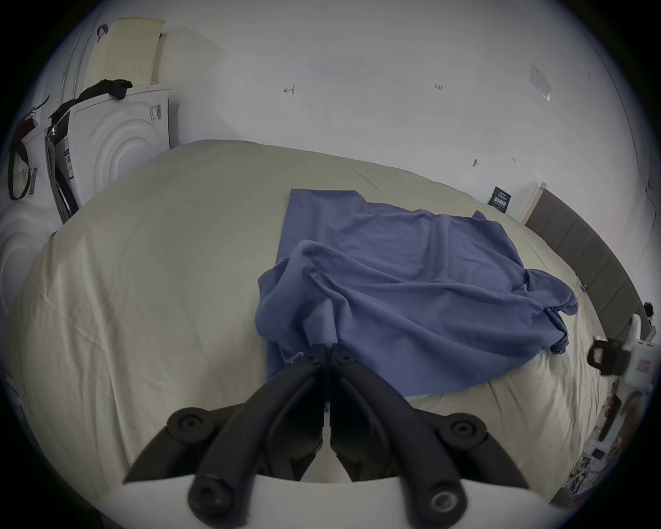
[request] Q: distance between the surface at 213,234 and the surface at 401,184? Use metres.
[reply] approx 0.54 metres
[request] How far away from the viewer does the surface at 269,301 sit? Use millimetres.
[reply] Around 138 millimetres.
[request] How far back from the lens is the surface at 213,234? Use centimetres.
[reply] 22 centimetres or so.
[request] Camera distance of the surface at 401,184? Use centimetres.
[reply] Depth: 55 centimetres.
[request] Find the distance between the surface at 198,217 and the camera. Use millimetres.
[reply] I'd estimate 242 millimetres.
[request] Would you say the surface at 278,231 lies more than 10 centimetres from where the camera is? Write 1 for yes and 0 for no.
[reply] 1
